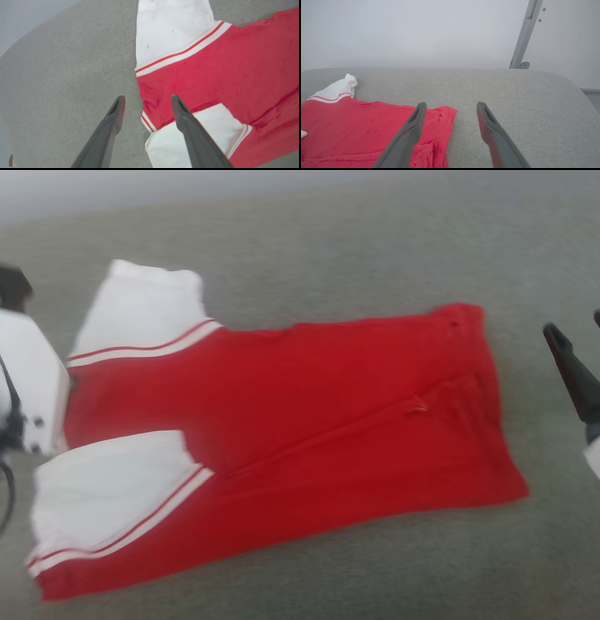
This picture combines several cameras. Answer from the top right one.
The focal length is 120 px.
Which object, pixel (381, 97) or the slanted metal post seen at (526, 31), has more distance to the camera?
slanted metal post seen at (526, 31)

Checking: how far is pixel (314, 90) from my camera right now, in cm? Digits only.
40.5

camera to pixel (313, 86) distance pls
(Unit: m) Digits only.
0.424

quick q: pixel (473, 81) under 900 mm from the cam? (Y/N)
Y

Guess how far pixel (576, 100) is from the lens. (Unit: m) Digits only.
0.289

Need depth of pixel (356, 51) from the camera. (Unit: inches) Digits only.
22.8

